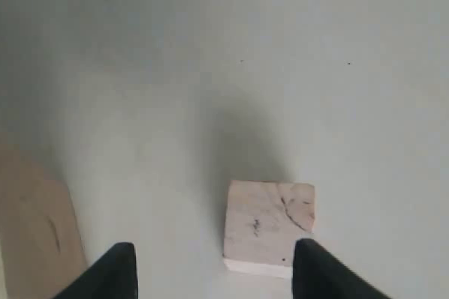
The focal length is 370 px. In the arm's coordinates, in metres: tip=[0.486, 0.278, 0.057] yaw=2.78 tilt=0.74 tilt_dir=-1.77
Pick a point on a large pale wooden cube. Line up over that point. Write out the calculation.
Large pale wooden cube: pixel (270, 215)
Where the gripper would land: (232, 285)
Error right in the image ≈ 0.021 m
Error up in the image ≈ 0.029 m
Image right, in the arm's axes = (cos(yaw), sin(yaw)) = (cos(2.78), sin(2.78)) = (-0.935, 0.354)
Image up, in the arm's axes = (-sin(yaw), cos(yaw)) = (-0.354, -0.935)
Move = error right · image right + error up · image up = 0.021 · (-0.935, 0.354) + 0.029 · (-0.354, -0.935) = (-0.030, -0.020) m
Goal = tip + move = (0.486, 0.278) + (-0.030, -0.020) = (0.456, 0.258) m
Length of the move = √((-0.030)² + (-0.020)²) = 0.036 m
Lined up before moving (within 0.02 m)? 0.036 ≥ 0.02, so no
